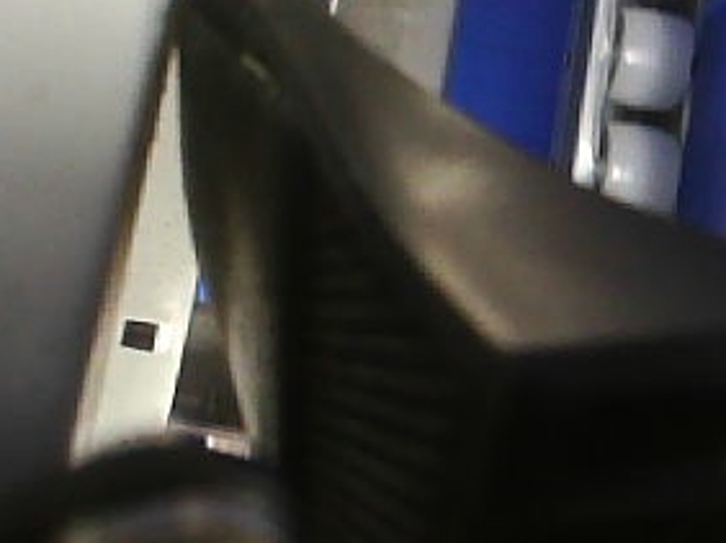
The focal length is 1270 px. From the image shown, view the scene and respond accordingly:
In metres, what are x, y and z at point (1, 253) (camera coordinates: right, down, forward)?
(-0.026, -0.001, 0.092)

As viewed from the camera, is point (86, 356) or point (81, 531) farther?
point (86, 356)

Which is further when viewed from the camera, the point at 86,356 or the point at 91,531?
the point at 86,356

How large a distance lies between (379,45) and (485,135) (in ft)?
0.78

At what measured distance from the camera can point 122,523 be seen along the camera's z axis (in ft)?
0.20

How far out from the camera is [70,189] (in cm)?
9.3

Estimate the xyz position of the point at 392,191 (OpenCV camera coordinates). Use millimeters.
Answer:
(2, -5, 78)

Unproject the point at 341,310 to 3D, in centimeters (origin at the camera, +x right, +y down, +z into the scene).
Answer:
(-0.1, 0.2, 8.3)

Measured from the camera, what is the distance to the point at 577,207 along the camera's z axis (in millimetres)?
77

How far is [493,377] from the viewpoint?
0.192 feet

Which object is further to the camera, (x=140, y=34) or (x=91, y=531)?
(x=140, y=34)

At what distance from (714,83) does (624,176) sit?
3.7cm

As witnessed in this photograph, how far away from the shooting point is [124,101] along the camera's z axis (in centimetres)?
9.5

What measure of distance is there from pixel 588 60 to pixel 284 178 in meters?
0.29

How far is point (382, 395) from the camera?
7.4 cm

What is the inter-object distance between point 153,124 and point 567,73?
295 millimetres

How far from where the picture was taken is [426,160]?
0.08 m

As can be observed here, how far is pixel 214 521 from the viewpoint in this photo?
6.3 cm

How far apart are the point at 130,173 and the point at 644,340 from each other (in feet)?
0.16

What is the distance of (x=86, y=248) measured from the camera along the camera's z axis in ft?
0.30

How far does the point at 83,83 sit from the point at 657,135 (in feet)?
0.95
